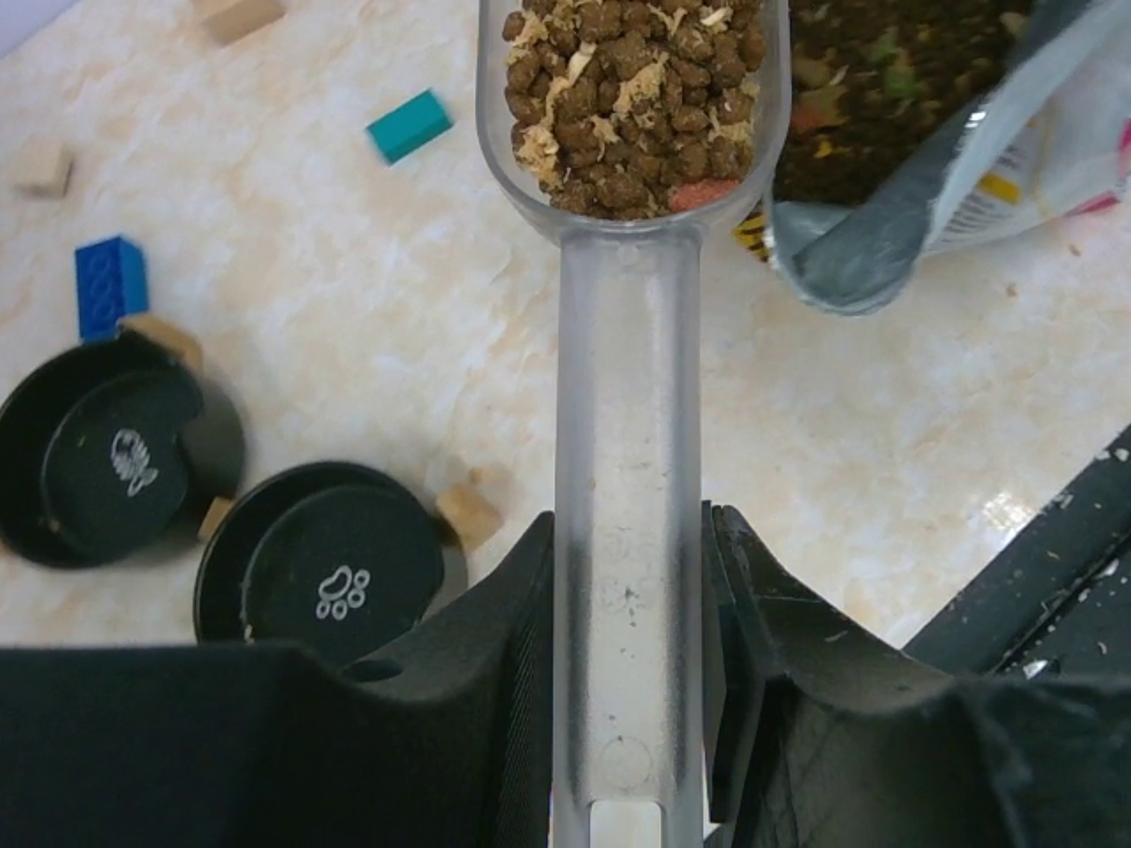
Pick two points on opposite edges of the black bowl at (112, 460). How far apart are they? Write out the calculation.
True size ~ 11.8 cm
Opposite edges: (82, 344), (133, 552)
Apparent size = sqrt((133 - 82)**2 + (552 - 344)**2) = 214 px
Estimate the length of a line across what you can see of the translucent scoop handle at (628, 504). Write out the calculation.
True size ~ 9.3 cm
Opposite edges: (628, 234), (628, 801)
Apparent size = 801 - 234 = 567 px
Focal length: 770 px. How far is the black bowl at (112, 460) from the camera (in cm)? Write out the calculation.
Distance = focal length * true size / apparent size = 770 * 11.8 / 214 = 42.5 cm
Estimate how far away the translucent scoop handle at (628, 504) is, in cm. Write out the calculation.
Distance = focal length * true size / apparent size = 770 * 9.3 / 567 = 12.6 cm
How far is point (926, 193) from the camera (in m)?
0.23
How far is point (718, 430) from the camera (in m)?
0.42
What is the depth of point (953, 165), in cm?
21.5
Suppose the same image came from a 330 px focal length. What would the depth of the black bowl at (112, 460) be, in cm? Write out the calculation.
Distance = focal length * true size / apparent size = 330 * 11.8 / 214 = 18.2 cm
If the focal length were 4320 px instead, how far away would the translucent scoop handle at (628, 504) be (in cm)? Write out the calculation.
Distance = focal length * true size / apparent size = 4320 * 9.3 / 567 = 70.9 cm
